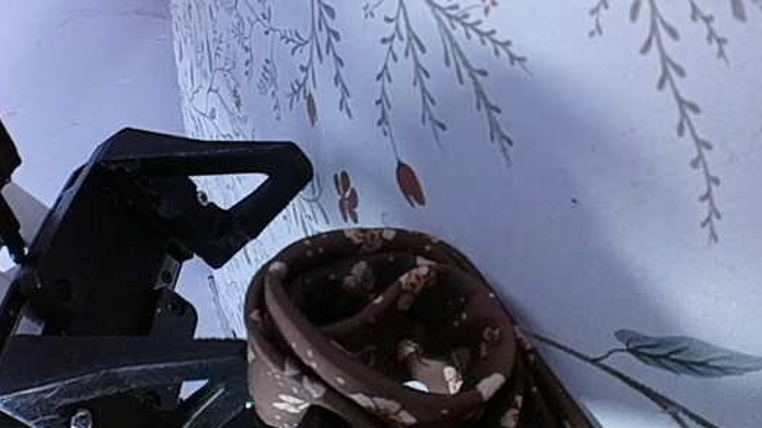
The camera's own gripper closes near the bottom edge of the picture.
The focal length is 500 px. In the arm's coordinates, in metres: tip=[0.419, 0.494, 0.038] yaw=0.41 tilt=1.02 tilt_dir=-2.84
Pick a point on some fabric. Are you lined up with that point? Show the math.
Fabric: at (356, 314)
Spot straight below the gripper: (492, 377)
Offset right in the picture ~ -0.006 m
Offset up in the picture ~ 0.026 m
Picture right, in the arm's axes = (cos(yaw), sin(yaw)) = (cos(0.41), sin(0.41)) = (0.917, 0.399)
Picture up, in the arm's axes = (-sin(yaw), cos(yaw)) = (-0.399, 0.917)
Move = offset right * picture right + offset up * picture up = -0.006 * (0.917, 0.399) + 0.026 * (-0.399, 0.917) = (-0.016, 0.021) m
New position = tip + move = (0.419, 0.494) + (-0.016, 0.021) = (0.403, 0.515) m
Distance to move = sqrt((-0.016)**2 + 0.021**2) = 0.026 m
Lined up (within 0.02 m)? 0.026 >= 0.02, so no
